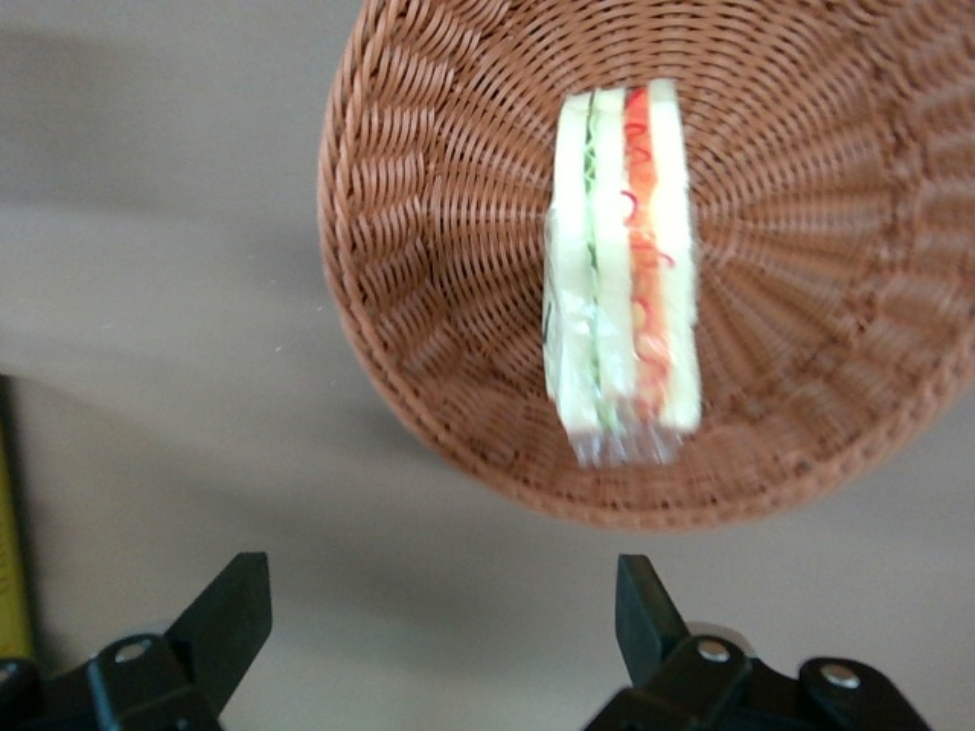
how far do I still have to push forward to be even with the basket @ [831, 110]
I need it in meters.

~0.118 metres

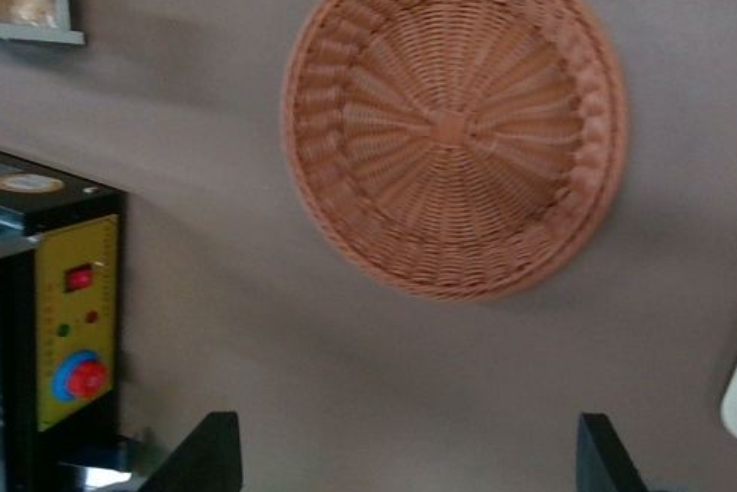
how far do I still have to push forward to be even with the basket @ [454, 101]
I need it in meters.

~0.361 metres

